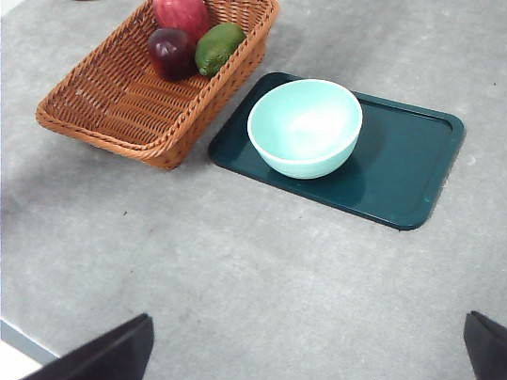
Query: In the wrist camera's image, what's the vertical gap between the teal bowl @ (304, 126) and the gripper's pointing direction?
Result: Up 0.1 cm
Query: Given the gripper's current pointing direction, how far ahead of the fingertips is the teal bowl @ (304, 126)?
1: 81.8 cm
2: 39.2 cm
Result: 2
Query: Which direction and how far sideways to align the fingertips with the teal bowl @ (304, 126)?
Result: Left 0.5 cm
